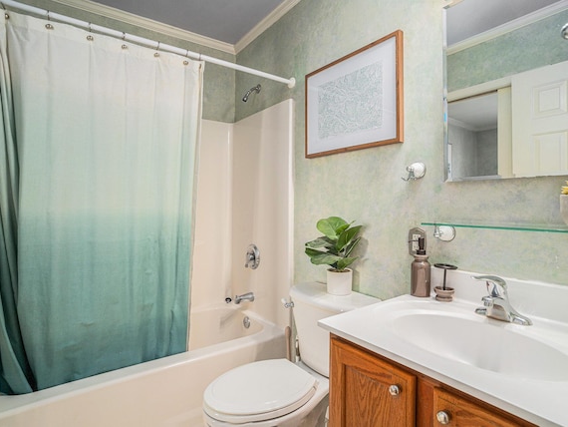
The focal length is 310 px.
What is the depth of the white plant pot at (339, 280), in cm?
139.9
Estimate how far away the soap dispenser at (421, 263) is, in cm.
112.4
